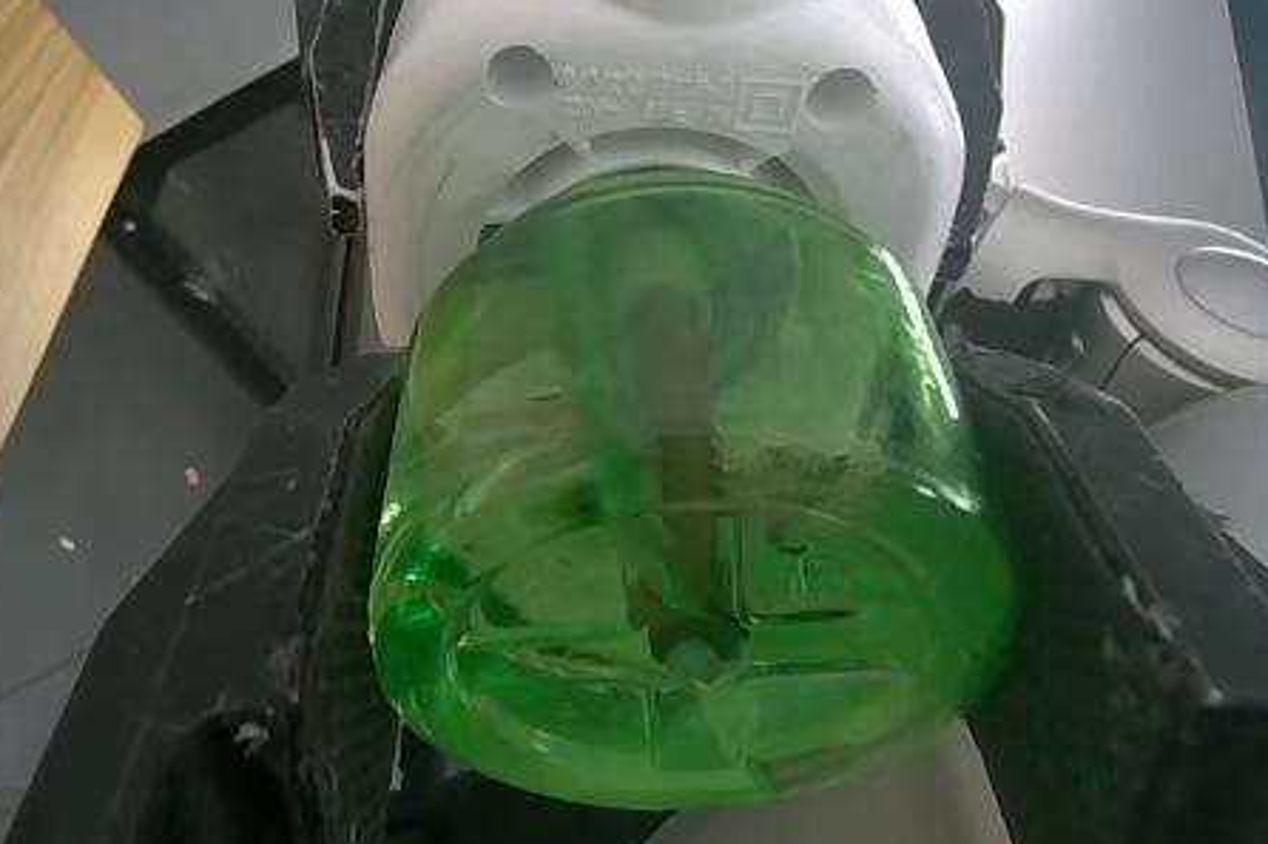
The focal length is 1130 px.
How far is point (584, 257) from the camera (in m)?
0.080
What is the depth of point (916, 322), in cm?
8.1
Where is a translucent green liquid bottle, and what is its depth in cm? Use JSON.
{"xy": [695, 561], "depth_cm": 6.8}
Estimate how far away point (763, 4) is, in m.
0.091
